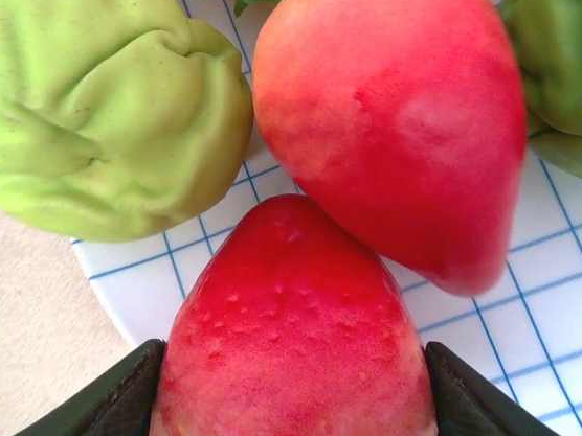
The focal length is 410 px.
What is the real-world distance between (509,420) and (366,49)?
0.206ft

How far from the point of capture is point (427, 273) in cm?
8.4

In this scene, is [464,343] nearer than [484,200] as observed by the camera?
No

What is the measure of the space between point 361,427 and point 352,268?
0.029 m

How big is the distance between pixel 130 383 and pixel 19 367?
0.313 ft

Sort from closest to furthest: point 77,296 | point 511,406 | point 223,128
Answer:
point 511,406, point 223,128, point 77,296

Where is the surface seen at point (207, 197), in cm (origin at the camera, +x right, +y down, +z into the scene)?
(-1.9, -0.5, 9.6)

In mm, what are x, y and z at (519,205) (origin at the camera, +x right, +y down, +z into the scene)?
(65, -4, 117)

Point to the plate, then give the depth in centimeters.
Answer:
(574, 322), 11.2 centimeters

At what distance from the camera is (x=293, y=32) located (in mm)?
72

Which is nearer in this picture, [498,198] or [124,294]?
[498,198]

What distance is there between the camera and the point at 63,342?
138mm

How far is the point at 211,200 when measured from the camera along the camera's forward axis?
0.327 feet

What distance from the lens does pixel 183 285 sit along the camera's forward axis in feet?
0.418

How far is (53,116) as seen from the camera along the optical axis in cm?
7.3

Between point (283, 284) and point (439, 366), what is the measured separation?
35 mm

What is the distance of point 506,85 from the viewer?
0.067 meters

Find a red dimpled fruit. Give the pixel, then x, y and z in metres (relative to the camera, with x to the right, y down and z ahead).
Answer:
(293, 353), at (0.000, 0.024, 0.073)

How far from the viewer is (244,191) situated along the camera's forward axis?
0.421 feet
